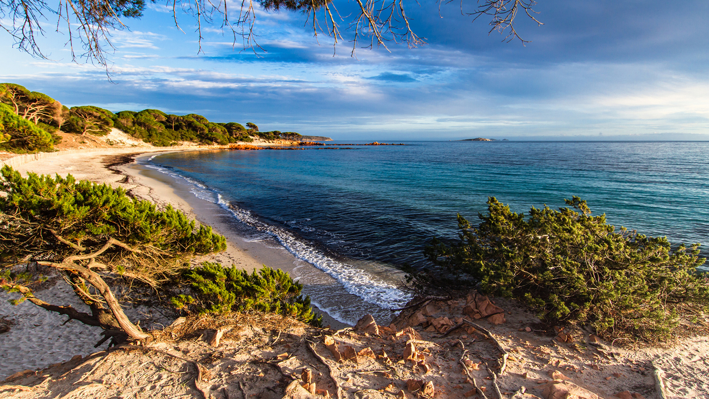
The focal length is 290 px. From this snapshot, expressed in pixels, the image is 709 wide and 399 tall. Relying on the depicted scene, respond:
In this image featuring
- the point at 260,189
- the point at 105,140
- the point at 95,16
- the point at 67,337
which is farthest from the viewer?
the point at 105,140

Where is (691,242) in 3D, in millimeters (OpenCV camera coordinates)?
(14022, 1792, 11930)

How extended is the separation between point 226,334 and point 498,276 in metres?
5.14

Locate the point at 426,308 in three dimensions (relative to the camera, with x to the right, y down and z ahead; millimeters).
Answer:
(1620, 2449, 6426)

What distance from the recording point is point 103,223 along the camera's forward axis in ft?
15.5

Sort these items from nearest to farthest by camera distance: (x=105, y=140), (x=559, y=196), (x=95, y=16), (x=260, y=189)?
(x=95, y=16) → (x=559, y=196) → (x=260, y=189) → (x=105, y=140)

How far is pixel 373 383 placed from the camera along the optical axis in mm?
3621

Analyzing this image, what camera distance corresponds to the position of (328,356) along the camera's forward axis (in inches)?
163

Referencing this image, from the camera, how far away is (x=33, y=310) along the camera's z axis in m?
6.18

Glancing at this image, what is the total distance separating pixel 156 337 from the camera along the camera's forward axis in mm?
4586

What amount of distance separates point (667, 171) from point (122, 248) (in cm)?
5196

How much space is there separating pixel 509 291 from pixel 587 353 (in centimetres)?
138

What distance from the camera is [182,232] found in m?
6.17

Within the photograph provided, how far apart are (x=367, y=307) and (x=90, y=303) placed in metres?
5.73

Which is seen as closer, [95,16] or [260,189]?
[95,16]

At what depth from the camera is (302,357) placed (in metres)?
4.10

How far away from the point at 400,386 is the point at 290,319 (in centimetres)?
255

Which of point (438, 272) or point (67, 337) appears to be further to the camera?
point (438, 272)

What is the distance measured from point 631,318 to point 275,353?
229 inches

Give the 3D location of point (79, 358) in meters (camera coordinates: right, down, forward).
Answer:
(-4.31, 2.49, 4.49)

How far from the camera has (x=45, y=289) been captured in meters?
6.74

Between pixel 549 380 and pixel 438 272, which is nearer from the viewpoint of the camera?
pixel 549 380

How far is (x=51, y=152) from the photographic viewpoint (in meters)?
33.2
